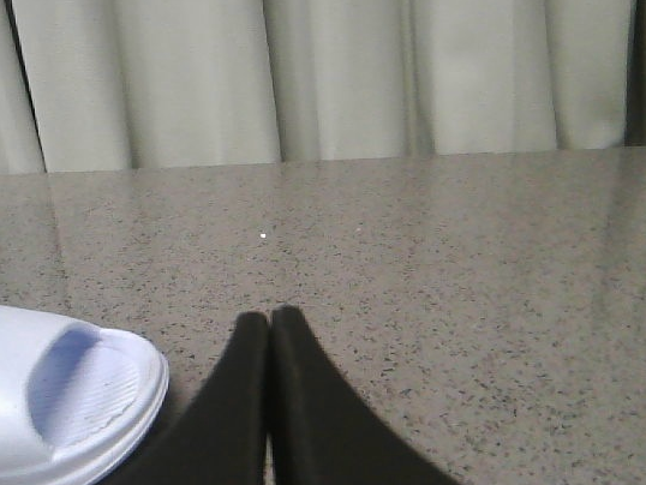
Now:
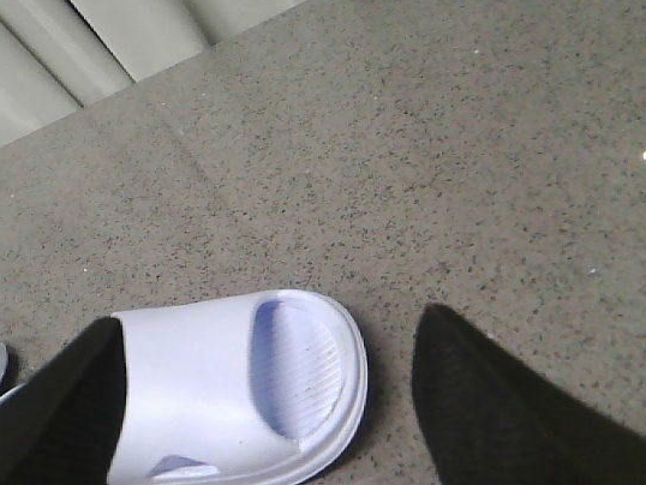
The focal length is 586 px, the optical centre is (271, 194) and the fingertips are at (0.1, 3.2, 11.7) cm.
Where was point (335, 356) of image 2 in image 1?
[133, 388]
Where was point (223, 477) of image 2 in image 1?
out of view
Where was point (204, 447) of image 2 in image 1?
out of view
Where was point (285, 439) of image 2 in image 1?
[40, 440]
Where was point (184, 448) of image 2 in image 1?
out of view
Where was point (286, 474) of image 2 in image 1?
out of view
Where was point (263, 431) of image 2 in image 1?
[21, 421]
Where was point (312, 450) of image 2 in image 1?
[65, 463]
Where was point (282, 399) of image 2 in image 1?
[58, 421]
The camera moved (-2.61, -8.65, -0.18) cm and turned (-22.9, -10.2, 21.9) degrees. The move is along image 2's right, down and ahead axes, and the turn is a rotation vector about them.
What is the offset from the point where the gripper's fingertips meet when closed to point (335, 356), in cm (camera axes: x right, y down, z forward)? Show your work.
In image 1: (133, 388)
Lens distortion: small
Corrected for the turn = (133, 388) rotated by (22.9, 10.2, -21.9) degrees = (276, 166)
Disparity in y = 166 - 356 = -190 px
Pixels from centre = 166 - 194 = -28 px
Depth = (focal length * move down - pixels from centre * move ahead) / disparity = (586 * (-8.65) - (-28) * (-0.18)) / (-190) = (-5068.9 - 5.04) / (-190) = -5073.94 / (-190) = 26.7 cm
Right of the camera = (x - centre x) * depth / focal length = (335 - 271) * 26.7 / 586 = 2.9 cm
Down from the camera = (y - centre y) * depth / focal length = (356 - 194) * 26.7 / 586 = 7.4 cm
From the fingertips = (right, down, depth) - fingertips = (2.9, 7.4, 26.7) - (0.1, 3.2, 11.7) = (2.8, 4.2, 15.0) cm
If I closed now, would that point be between the fingertips? no
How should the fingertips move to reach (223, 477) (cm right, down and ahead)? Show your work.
In image 1: out of view, so can't triangulate
Depth by eye: about 25.4 cm
Right of the camera = (x - centre x) * depth / focal length = (223 - 271) * 25.4 / 586 = -2.1 cm
Down from the camera = (y - centre y) * depth / focal length = (477 - 194) * 25.4 / 586 = 12.3 cm
From the fingertips = (right, down, depth) - fingertips = (-2.1, 12.3, 25.4) - (0.1, 3.2, 11.7) = (-2.2, 9.1, 13.7) cm
If I closed now, would that point be between the fingertips? no
